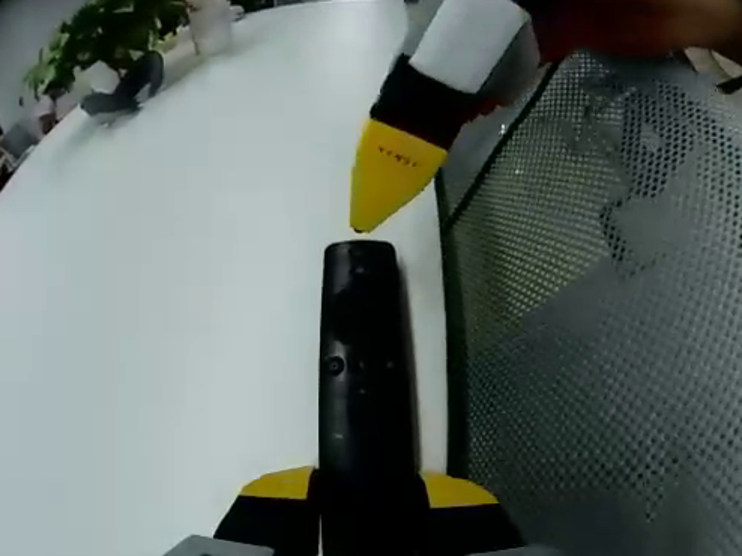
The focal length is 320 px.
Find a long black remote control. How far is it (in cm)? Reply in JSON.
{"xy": [371, 493], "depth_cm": 10.8}
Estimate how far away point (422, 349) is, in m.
0.148
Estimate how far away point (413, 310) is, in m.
0.157
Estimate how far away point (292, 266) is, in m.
0.172
